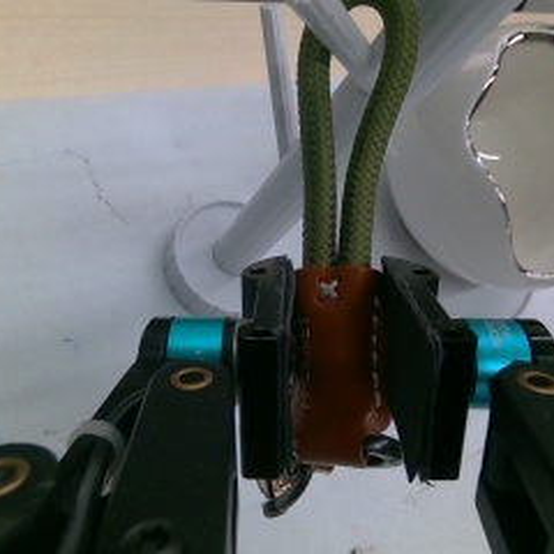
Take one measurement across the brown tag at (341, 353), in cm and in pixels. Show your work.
Real size ≈ 3.7 cm
Opposite edges: (341, 268), (341, 465)
Apparent size = 465 − 268 = 197 px
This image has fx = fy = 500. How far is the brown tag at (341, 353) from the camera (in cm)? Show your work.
Depth = focal length × real size / apparent size = 500 × 3.7 / 197 = 9.4 cm
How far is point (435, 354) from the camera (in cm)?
7.5
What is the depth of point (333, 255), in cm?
10.6
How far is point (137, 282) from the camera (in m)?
0.224
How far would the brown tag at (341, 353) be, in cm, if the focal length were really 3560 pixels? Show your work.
Depth = focal length × real size / apparent size = 3560 × 3.7 / 197 = 66.9 cm
